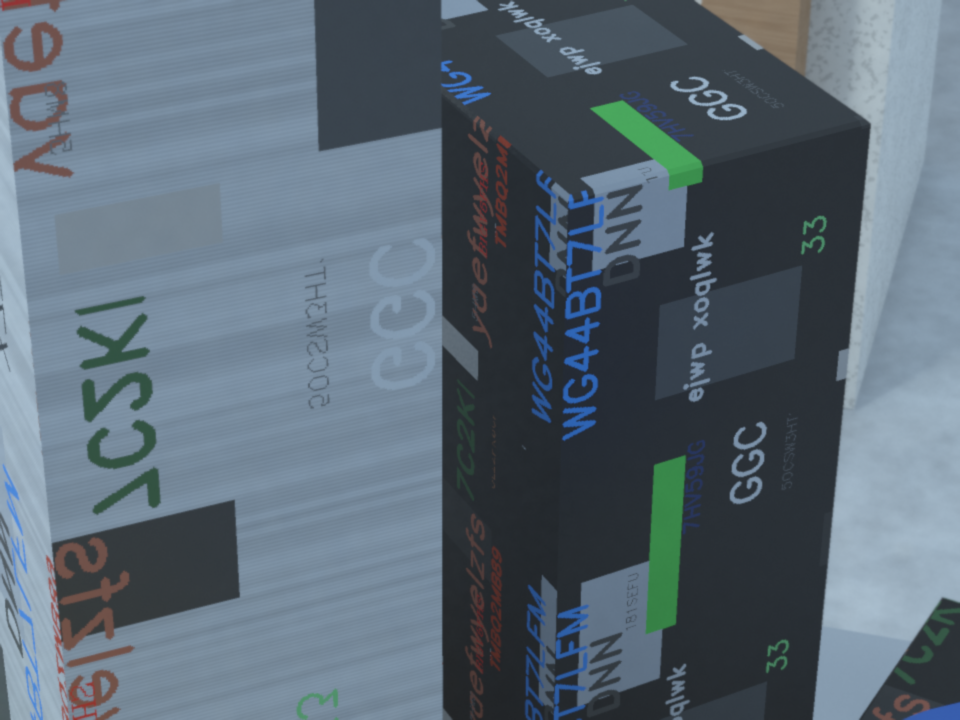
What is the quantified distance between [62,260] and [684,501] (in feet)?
0.579

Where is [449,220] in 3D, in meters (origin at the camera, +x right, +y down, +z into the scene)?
(-0.006, -0.026, 0.487)

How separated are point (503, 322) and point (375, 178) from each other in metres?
0.119

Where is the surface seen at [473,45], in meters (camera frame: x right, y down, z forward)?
(-0.001, -0.059, 0.491)

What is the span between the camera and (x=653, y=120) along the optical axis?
465 millimetres

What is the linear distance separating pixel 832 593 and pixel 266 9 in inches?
75.03

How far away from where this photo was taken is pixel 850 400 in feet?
7.978

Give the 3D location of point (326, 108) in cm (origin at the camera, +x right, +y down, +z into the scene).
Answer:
(-2.1, -3.4, 35.2)

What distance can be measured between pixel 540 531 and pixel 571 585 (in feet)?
0.039

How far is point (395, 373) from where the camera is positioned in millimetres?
379

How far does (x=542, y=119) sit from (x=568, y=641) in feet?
0.331

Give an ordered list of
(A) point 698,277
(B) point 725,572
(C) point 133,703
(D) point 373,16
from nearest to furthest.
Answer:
1. (D) point 373,16
2. (C) point 133,703
3. (A) point 698,277
4. (B) point 725,572

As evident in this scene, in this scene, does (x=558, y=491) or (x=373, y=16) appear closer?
(x=373, y=16)

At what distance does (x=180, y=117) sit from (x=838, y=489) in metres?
2.026

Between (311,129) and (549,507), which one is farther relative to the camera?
(549,507)

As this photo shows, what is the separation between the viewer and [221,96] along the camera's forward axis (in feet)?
1.129

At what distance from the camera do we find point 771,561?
0.511 m

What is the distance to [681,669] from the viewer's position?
0.513 meters

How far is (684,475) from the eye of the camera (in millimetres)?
487

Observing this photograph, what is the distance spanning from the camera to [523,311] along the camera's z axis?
0.468 m

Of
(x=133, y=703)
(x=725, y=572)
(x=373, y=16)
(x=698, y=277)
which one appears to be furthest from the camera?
(x=725, y=572)

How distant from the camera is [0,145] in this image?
0.342 m
